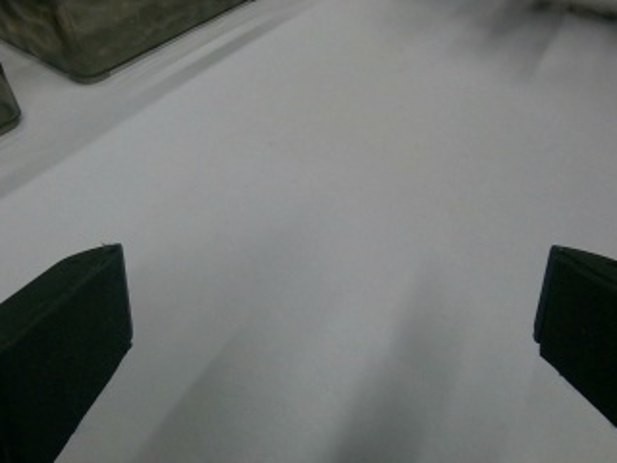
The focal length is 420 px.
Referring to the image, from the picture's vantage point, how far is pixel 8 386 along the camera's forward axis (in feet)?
0.171

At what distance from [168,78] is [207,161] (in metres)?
0.064

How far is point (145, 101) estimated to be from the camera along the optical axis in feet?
0.644

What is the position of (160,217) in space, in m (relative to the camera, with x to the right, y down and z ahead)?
(-0.056, -0.005, 0.156)

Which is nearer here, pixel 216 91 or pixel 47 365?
pixel 47 365

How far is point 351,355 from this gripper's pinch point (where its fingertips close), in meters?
0.038

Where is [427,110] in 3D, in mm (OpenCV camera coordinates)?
(63, -64, 223)

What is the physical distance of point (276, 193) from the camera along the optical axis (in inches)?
6.73

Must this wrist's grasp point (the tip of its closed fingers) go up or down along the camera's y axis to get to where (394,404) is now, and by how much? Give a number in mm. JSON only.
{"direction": "down", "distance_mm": 44}

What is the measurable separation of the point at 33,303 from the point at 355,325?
0.099 m

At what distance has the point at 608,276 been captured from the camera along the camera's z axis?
0.245ft

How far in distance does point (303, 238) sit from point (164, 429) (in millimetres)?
79

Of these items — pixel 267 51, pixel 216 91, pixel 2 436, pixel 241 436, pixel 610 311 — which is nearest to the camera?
pixel 2 436

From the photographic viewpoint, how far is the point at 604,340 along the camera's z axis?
7.4cm

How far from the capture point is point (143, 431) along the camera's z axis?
4.35 inches

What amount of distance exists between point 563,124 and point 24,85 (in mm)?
277

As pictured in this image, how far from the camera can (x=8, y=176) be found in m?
0.157

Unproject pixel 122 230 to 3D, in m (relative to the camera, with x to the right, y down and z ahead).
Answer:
(-0.067, 0.000, 0.149)

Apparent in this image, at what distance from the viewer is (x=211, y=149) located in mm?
182

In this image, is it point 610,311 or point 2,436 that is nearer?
point 2,436

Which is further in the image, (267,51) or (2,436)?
(267,51)

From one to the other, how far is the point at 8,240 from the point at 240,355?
90 millimetres

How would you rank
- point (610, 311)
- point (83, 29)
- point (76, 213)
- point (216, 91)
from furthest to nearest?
point (216, 91) > point (83, 29) > point (76, 213) > point (610, 311)

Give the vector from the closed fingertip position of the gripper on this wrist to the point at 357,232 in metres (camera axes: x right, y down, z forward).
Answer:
(0.013, -0.007, 0.051)

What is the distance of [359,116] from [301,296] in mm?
109

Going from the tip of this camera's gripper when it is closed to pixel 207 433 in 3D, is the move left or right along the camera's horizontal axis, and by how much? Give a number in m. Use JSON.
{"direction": "left", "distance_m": 0.034}

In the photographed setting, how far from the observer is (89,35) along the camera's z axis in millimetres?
183
